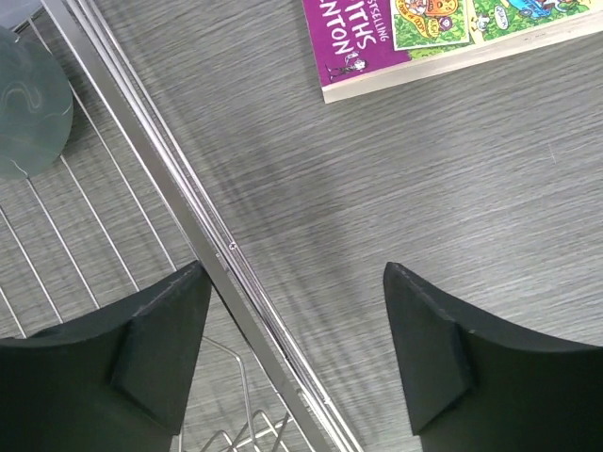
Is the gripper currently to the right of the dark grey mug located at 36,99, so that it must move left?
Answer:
yes
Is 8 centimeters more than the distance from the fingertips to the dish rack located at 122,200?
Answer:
no
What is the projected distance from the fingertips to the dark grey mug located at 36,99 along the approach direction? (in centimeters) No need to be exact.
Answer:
11 centimeters
